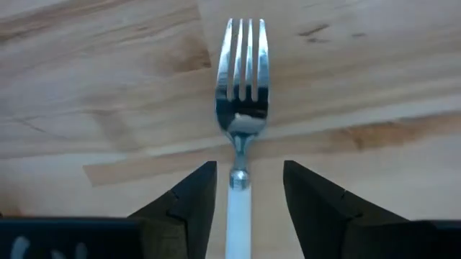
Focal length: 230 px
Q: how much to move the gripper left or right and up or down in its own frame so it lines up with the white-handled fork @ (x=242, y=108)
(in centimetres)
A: 0.5 to the left / 2.9 up
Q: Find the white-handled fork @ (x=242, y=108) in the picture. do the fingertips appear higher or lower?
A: lower
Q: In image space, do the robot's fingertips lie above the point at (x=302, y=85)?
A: no
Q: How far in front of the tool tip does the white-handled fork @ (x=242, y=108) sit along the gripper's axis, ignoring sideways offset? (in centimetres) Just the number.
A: 0.8
